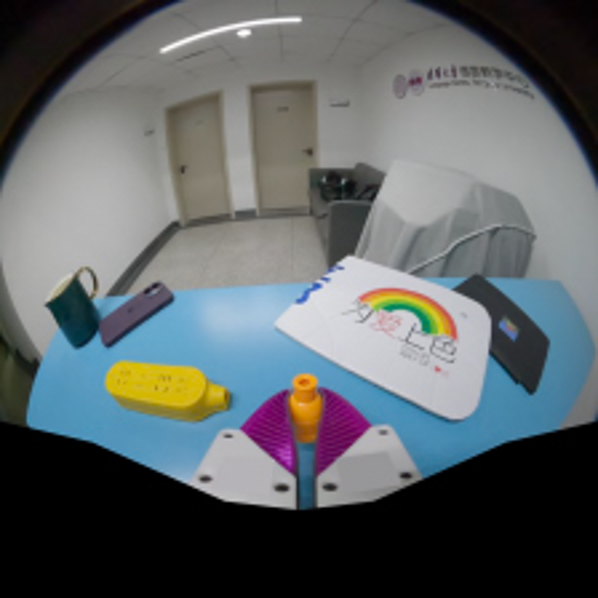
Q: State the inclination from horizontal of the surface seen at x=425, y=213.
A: 37 degrees
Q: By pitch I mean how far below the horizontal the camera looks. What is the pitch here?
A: 39 degrees
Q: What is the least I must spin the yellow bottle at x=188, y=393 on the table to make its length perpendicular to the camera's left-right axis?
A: 89 degrees
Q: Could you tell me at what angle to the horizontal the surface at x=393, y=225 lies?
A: 84 degrees
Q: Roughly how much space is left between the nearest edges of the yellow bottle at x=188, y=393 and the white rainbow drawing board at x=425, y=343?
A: 111 mm
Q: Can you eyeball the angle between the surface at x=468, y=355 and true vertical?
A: 87 degrees
